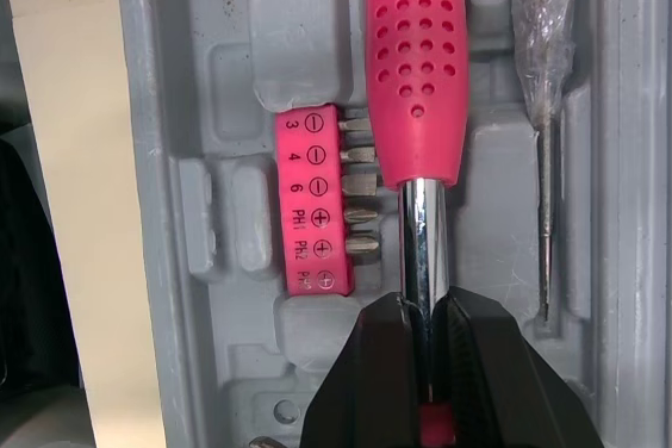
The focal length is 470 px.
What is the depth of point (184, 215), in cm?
12.2
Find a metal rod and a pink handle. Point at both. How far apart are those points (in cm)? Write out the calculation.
Metal rod: pixel (421, 199), depth ≈ 9.8 cm
Pink handle: pixel (416, 54), depth ≈ 9.5 cm
Gap in the image plane ≈ 2.9 cm
Depth gap = 9.8 - 9.5 = 0.3 cm
Straight-line distance = √(gap in the image plane² + depth gap²) = √(2.9² + 0.3²) = 2.9 cm
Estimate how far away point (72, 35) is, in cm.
14.3
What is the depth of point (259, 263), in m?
0.122
